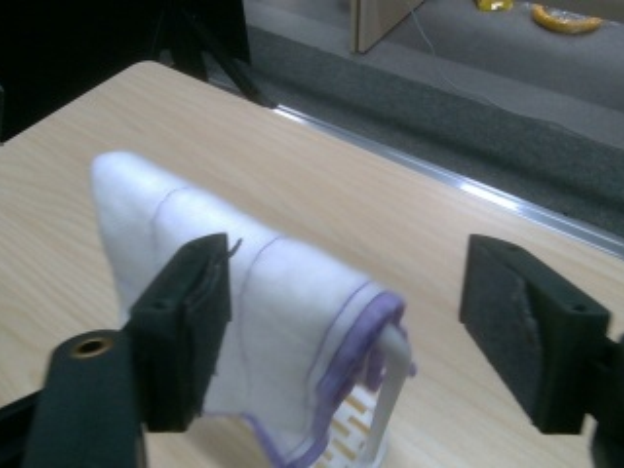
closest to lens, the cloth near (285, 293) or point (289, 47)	the cloth near (285, 293)
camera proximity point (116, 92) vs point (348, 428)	point (348, 428)
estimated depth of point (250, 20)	1907 millimeters
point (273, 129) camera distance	487 millimeters
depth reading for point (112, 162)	171 millimeters
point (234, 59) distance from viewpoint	1446 millimeters
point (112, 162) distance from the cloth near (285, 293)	94 millimeters
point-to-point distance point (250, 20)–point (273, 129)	1669 millimeters
